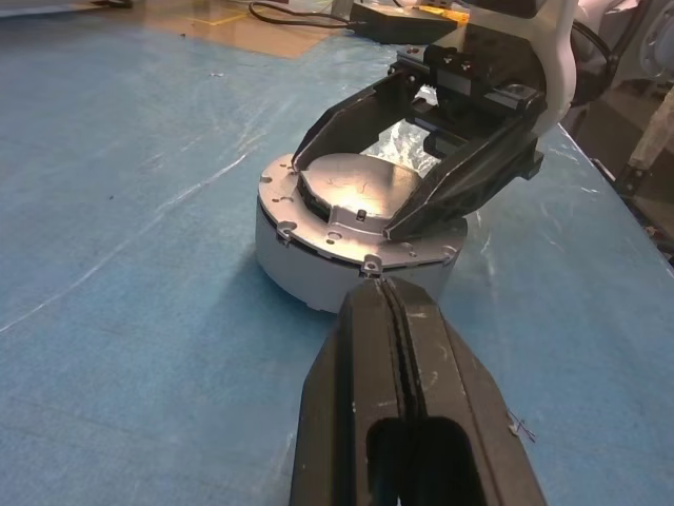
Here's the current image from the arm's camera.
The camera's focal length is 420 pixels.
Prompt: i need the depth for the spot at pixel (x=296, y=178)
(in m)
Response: Its depth is about 0.184 metres.

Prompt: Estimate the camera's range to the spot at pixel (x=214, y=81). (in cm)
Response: The spot at pixel (x=214, y=81) sits about 40.9 centimetres away.

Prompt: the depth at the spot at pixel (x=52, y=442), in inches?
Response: I'd estimate 4.8 inches.

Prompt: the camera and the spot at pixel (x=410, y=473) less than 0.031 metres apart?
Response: nope

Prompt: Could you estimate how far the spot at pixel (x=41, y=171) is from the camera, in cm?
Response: It's about 23.4 centimetres away.

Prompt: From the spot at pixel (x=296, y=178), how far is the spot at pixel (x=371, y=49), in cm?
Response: They're about 56.6 centimetres apart.

